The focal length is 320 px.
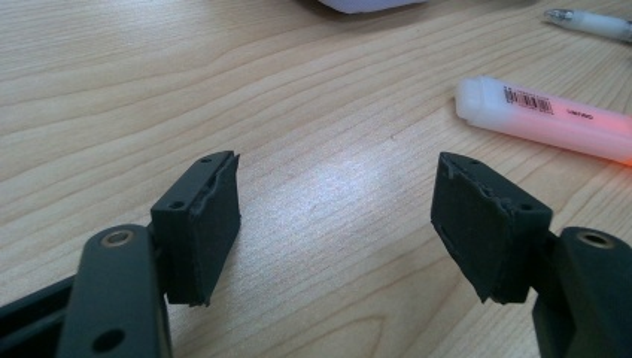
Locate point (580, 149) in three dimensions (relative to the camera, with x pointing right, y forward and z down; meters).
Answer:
(0.123, 0.150, -0.014)

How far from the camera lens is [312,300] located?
3.95 inches

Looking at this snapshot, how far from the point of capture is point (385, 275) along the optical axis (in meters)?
0.109

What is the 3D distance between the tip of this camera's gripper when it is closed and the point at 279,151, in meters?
0.031

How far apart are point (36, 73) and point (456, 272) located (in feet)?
0.567

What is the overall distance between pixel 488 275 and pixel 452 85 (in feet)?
0.388

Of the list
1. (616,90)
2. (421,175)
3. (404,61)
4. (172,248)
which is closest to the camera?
(172,248)

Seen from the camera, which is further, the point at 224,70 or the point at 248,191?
the point at 224,70

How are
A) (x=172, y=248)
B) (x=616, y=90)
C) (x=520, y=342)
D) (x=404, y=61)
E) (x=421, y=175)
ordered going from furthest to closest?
(x=616, y=90)
(x=404, y=61)
(x=421, y=175)
(x=520, y=342)
(x=172, y=248)

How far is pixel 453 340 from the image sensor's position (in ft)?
0.334

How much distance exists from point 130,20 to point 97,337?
148 millimetres

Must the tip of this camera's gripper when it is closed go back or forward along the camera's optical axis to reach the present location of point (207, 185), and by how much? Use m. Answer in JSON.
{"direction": "back", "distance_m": 0.035}

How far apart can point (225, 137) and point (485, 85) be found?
11.6cm

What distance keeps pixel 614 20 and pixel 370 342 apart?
268 mm

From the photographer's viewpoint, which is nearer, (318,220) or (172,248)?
(172,248)

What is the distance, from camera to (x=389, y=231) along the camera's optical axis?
0.384 ft

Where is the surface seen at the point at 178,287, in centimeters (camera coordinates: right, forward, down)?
(-3.0, 7.0, 2.3)

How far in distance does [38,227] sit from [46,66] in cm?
6.9

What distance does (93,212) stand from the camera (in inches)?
3.99

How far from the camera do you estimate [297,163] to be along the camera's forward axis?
12.5cm

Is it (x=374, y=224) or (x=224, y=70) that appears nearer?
(x=374, y=224)

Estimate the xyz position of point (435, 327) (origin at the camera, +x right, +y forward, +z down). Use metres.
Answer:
(0.038, 0.103, 0.047)

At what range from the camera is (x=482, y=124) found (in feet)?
0.483

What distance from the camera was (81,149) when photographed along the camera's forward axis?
0.111m

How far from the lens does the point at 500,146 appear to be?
0.149 m

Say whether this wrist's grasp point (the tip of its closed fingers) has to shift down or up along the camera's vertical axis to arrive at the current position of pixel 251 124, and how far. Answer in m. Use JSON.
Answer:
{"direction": "up", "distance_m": 0.024}

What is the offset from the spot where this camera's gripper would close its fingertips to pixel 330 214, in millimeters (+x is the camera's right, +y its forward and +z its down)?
(-5, 5, 11)
